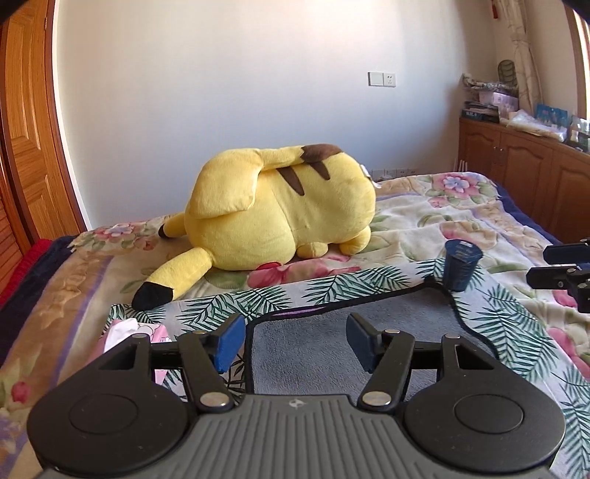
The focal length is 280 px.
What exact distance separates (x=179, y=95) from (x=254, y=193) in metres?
1.170

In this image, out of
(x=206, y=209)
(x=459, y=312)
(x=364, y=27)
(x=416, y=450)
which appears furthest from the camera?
(x=364, y=27)

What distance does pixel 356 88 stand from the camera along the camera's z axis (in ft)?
4.275

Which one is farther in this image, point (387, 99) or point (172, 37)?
point (387, 99)

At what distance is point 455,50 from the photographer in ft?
3.846

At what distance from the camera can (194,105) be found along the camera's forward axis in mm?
1234

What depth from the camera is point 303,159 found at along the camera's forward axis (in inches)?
19.91

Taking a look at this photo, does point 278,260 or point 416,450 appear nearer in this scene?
point 416,450

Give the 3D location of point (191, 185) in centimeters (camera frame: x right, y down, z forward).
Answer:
(-61.1, -40.1, 146.2)

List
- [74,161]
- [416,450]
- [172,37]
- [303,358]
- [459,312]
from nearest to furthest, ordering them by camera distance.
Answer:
[416,450] → [303,358] → [459,312] → [172,37] → [74,161]

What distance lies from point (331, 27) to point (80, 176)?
172.2 centimetres

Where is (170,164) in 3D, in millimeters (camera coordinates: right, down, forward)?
(-724, -515, 1377)

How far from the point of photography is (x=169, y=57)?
1.057 m

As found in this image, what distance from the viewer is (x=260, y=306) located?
0.412 m

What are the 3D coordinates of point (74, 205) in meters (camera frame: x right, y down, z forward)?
(-1.379, -0.308, 1.254)

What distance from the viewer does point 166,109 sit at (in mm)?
1209

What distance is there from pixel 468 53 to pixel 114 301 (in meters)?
2.196

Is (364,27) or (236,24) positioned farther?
(364,27)

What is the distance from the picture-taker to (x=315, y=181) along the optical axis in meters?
0.508

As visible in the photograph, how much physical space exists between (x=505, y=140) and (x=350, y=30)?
1047 mm

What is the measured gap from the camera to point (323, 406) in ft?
0.190

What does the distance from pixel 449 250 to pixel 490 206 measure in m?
0.502

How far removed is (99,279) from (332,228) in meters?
0.516
